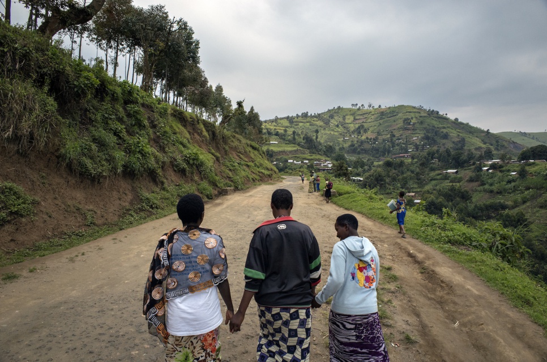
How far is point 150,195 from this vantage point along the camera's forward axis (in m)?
11.0

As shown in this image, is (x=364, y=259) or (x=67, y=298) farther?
(x=67, y=298)

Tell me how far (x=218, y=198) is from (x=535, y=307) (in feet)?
44.8

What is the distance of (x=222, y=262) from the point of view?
2295 mm

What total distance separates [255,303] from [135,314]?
185 centimetres

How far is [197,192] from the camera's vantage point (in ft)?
47.4

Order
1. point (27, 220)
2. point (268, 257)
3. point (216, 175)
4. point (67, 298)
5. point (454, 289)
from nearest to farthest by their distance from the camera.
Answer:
1. point (268, 257)
2. point (67, 298)
3. point (454, 289)
4. point (27, 220)
5. point (216, 175)

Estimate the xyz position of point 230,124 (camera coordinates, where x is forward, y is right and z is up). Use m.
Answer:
(51.47, -8.22, 10.94)

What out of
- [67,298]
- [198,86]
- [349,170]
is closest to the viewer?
[67,298]

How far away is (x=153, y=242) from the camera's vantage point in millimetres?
7320

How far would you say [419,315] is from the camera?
4461mm

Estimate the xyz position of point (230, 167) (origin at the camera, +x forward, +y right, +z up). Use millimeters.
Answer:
(23062, -3731, 1195)

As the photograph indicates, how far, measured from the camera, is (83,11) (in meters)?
10.8

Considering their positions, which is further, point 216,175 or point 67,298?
point 216,175

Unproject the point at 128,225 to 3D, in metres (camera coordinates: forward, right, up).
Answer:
(8.67, -4.70, -1.44)

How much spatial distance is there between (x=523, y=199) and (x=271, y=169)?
1395 inches

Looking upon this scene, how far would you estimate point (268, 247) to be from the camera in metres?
2.30

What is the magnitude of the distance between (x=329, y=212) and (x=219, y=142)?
49.3 ft

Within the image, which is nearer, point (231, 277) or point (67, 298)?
point (67, 298)

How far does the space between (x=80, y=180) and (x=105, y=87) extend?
483 cm

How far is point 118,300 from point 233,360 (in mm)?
2389

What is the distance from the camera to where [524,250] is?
7.89 m

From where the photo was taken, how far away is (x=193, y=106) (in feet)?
110
